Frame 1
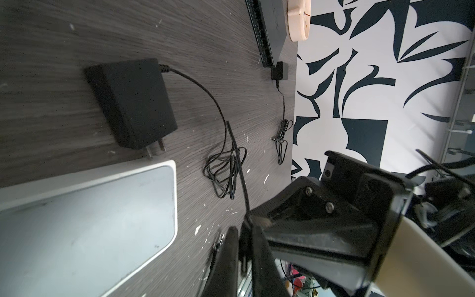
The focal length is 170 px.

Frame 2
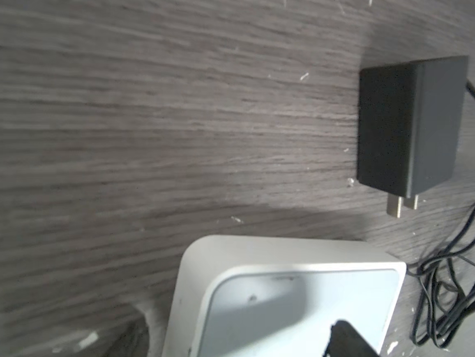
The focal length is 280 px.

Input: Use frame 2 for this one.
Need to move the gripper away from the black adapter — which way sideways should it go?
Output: left
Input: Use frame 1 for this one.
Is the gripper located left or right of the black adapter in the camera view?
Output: right
